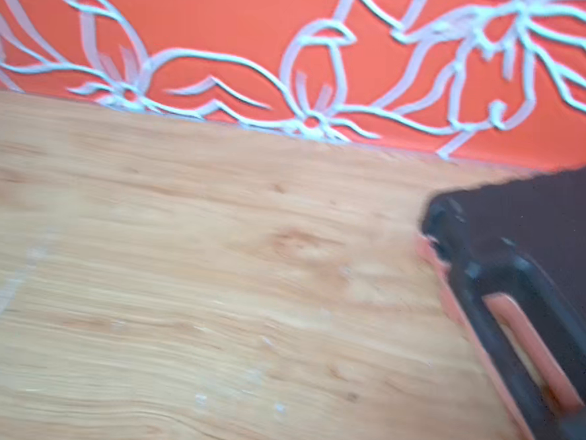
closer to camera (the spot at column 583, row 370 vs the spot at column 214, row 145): the spot at column 583, row 370
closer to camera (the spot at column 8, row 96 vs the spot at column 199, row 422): the spot at column 199, row 422
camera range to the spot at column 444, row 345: 31.3 cm
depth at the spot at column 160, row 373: 31.9 cm
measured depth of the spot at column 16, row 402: 31.5 cm
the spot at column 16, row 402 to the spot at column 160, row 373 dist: 8.5 cm
